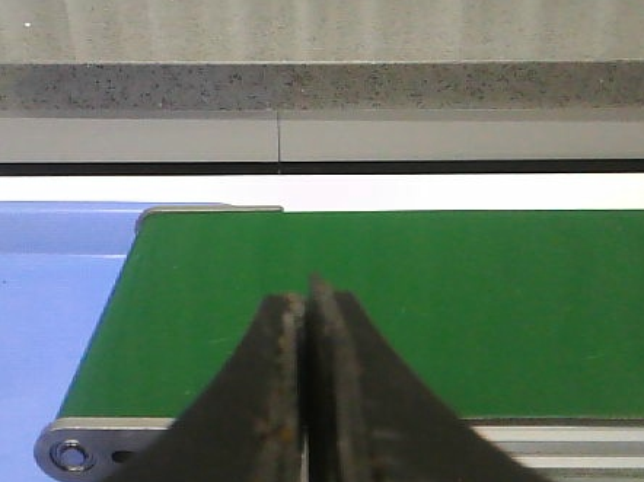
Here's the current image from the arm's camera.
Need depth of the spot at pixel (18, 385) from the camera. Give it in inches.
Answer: 14.5
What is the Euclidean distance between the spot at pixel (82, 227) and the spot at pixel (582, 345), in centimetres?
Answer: 31.2
